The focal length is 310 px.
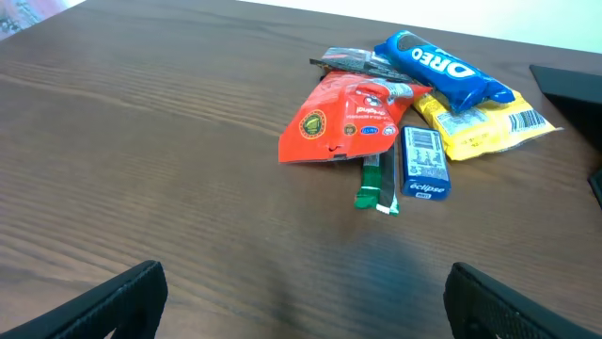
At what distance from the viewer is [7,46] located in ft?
1.412

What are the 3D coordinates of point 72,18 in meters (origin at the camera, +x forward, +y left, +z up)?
(0.500, 0.382, 0.251)

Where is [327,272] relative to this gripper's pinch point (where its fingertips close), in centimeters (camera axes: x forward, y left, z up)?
(13.3, -1.9, -4.3)

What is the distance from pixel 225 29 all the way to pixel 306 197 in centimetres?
36.0

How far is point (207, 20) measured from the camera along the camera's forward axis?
1.699 ft

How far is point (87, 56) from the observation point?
0.421 metres

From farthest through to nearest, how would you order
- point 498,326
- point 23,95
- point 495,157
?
point 23,95, point 495,157, point 498,326

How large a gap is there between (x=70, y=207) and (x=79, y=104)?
6.15 inches

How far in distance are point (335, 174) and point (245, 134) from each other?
0.107 m

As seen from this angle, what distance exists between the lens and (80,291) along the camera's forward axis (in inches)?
8.27

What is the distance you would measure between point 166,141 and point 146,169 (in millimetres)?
39

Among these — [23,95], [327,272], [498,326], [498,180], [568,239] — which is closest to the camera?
[498,326]

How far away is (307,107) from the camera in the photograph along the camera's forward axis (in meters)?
0.292

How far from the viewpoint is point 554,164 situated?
1.044 feet

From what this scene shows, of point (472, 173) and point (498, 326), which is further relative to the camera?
point (472, 173)

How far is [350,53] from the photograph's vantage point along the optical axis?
0.405m

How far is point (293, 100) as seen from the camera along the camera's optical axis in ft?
1.218

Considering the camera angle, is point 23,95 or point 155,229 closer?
point 155,229

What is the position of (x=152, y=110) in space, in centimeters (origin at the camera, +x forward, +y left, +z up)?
(34.6, 17.2, 6.8)

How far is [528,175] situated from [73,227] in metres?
0.417

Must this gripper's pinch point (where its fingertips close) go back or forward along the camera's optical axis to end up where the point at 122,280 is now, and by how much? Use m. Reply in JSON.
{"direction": "back", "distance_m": 0.017}

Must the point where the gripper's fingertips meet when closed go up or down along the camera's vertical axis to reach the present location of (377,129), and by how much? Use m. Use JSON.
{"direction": "up", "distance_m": 0.066}

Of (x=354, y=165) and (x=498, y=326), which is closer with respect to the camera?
(x=498, y=326)

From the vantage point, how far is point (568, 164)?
0.319m

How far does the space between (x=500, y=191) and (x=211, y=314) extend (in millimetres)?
276

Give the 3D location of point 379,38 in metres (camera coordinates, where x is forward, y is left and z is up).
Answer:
(0.500, -0.125, 0.217)

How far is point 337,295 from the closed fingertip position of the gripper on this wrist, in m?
0.136
